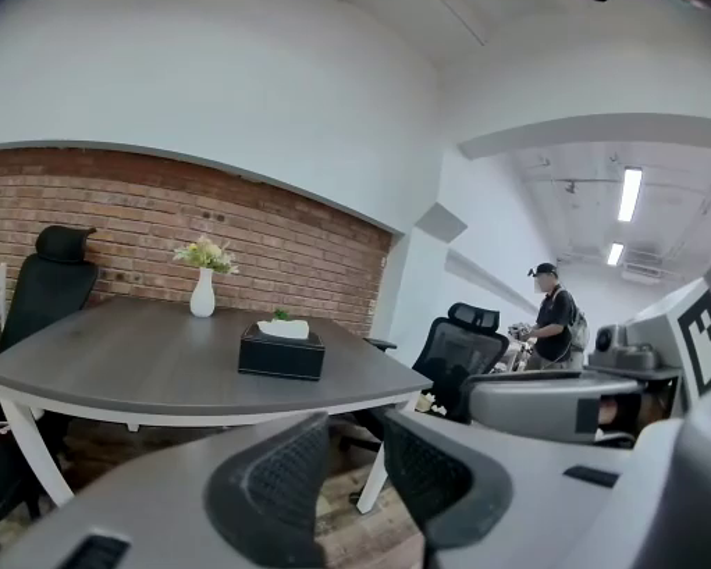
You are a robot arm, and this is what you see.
Measured from the camera, the point at (x=508, y=278) is two hundred forty-seven centimetres away.
As far as I can tell, the point at (x=476, y=180) is one hundred eighty-two centimetres from the camera.
In camera coordinates, the point at (x=369, y=287) has a depth of one hundred forty-eight centimetres.
